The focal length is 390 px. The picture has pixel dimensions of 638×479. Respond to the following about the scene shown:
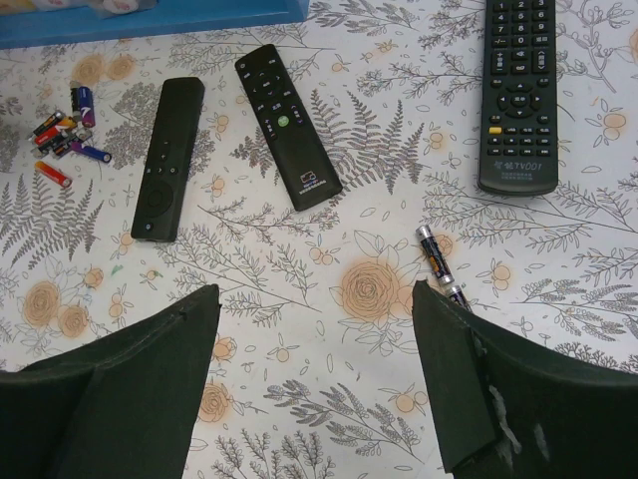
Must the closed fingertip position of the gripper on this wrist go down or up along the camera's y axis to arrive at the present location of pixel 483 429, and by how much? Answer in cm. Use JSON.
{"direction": "down", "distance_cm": 2.1}

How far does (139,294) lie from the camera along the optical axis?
320 mm

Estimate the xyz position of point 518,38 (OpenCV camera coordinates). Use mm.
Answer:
(140, -144, 272)

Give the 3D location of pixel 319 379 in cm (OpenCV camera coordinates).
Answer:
(0.0, 9.3, 26.9)

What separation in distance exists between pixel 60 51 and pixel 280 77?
273 millimetres

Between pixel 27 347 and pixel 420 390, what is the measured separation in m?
0.328

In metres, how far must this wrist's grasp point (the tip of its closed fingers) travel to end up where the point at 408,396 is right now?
0.144

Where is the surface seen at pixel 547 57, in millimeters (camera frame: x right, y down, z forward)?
(155, -126, 263)

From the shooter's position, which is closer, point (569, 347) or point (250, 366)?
point (569, 347)

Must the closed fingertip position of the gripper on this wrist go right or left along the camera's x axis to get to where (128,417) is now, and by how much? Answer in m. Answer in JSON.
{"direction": "left", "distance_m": 0.038}

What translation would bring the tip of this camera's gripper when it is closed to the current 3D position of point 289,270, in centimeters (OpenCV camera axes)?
(-2.1, 0.1, 14.4)

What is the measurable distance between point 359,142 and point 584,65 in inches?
6.61

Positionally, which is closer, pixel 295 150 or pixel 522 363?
pixel 522 363

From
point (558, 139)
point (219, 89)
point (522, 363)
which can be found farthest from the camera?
point (219, 89)

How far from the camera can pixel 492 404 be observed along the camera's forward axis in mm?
81

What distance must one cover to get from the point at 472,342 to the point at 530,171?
0.193 metres

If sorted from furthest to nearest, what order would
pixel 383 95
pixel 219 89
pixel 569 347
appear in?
pixel 219 89 > pixel 383 95 > pixel 569 347

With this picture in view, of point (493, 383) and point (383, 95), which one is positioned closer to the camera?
point (493, 383)

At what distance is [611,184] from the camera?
25.4 centimetres

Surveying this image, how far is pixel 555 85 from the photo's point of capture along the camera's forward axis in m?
0.257

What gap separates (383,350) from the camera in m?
0.264

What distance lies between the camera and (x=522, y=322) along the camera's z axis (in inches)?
9.73

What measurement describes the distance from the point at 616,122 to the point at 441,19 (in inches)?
5.96

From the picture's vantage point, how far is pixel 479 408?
87 mm

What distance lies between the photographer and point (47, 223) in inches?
14.29

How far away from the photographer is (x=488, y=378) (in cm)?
8.3

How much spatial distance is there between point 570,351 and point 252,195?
0.246m
